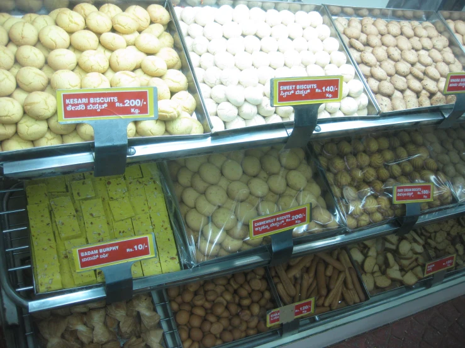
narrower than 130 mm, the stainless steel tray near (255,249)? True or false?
False.
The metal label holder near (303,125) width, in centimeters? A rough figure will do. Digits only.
4
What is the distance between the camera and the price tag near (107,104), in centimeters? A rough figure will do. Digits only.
73
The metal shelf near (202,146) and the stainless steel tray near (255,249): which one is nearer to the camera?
metal shelf
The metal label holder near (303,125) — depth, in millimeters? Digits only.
857
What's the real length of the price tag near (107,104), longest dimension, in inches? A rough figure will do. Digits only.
5
